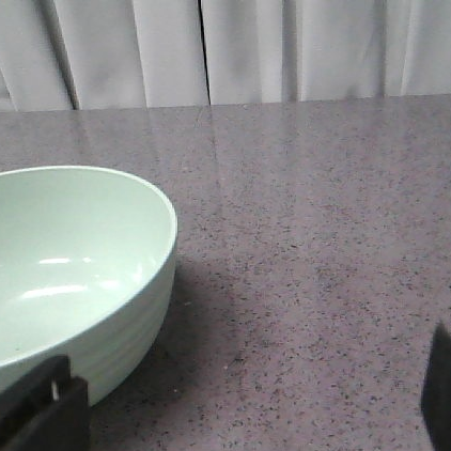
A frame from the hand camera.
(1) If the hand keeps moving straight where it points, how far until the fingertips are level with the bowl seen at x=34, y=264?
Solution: The bowl seen at x=34, y=264 is 25.8 centimetres ahead.
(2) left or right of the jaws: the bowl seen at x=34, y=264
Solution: Going by the photo, left.
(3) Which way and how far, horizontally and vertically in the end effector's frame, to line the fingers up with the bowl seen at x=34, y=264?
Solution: It's 15.6 centimetres left and 7.9 centimetres down.
